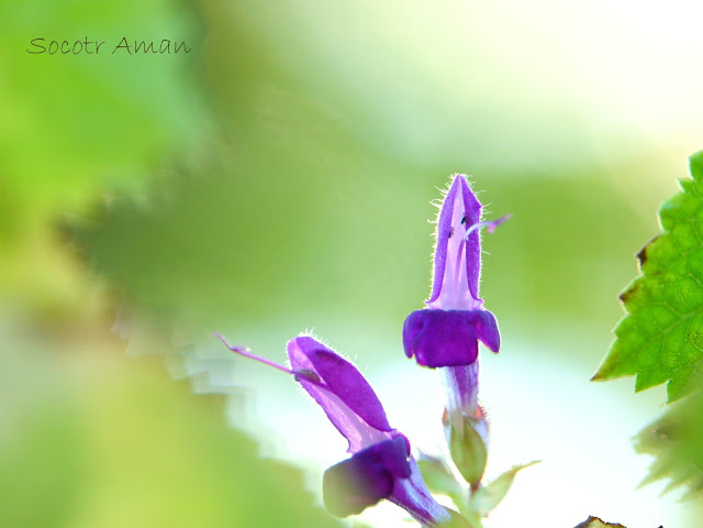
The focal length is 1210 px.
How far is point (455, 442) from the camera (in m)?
0.139
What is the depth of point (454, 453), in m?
0.139
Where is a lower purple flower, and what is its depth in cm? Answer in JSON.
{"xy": [365, 477], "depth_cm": 12.5}
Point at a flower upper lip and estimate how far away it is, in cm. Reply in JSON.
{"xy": [458, 250], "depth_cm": 14.7}
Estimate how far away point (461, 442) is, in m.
0.139
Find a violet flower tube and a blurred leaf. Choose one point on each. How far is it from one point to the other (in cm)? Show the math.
Violet flower tube: pixel (456, 308), depth ≈ 13.9 cm
Blurred leaf: pixel (494, 491), depth ≈ 12.8 cm
Difference across the image ≈ 1.9 cm
Depth difference = 13.9 - 12.8 = 1.1 cm
Straight-line distance = √(difference across the image² + depth difference²) = √(1.9² + 1.1²) = 2.2 cm
